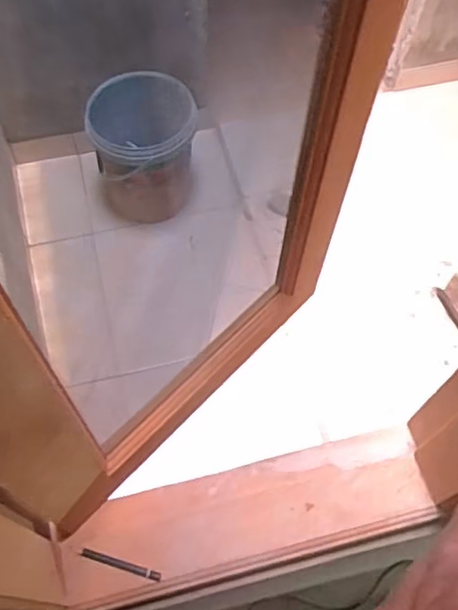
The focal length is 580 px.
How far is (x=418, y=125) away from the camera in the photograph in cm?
221.1

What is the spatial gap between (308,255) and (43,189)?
1.472 m

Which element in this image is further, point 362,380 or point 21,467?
point 362,380

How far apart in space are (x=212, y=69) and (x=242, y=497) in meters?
1.499

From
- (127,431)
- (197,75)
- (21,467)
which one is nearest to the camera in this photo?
(21,467)

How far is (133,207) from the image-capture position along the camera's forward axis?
1813 millimetres

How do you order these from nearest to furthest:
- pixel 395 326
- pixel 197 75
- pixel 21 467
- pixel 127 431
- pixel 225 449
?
1. pixel 21 467
2. pixel 127 431
3. pixel 225 449
4. pixel 395 326
5. pixel 197 75

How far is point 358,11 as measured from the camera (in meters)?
0.372

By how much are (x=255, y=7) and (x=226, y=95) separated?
281 millimetres

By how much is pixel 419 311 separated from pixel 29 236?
1179 millimetres

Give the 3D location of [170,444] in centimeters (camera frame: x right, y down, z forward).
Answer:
(-13.9, 32.9, 138.0)

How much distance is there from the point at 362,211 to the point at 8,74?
1195mm

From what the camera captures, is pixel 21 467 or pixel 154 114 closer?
pixel 21 467

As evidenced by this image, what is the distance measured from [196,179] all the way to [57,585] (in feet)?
4.825

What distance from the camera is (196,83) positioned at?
182.9 centimetres

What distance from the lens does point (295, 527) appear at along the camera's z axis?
0.629 meters

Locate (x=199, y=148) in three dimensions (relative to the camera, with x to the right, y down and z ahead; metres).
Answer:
(-0.096, -0.512, 1.875)

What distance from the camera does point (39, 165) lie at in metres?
1.901

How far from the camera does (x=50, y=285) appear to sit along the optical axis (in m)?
1.732

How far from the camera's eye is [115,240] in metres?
1.824

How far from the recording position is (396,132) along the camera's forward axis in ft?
7.275

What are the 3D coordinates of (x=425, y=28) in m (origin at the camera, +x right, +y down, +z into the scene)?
(0.643, -0.913, 1.936)
